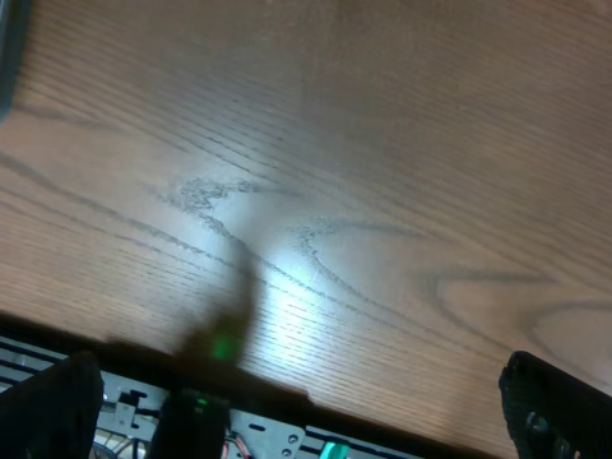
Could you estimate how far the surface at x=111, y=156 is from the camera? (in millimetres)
Roughly 313 mm.
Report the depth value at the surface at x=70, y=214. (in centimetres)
Roughly 33.2 cm.
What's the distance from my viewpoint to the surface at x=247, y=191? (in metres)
Roughly 0.324 m.
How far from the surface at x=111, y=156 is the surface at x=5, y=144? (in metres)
Roughly 0.082 m.
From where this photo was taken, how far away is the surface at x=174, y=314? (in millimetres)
Roughly 367 mm.
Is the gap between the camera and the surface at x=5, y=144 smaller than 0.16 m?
No.
